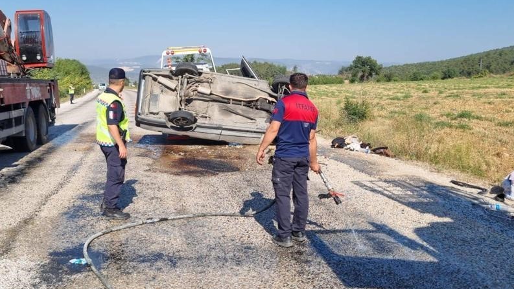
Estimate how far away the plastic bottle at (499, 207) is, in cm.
590.2
